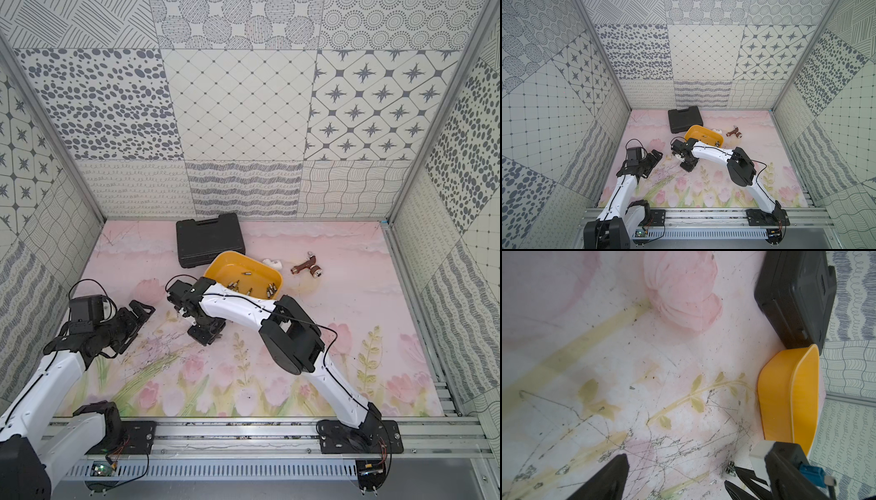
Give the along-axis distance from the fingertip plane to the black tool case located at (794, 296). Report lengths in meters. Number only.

0.183

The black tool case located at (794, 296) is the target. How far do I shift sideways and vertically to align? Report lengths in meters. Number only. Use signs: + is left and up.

[-0.144, +0.092]

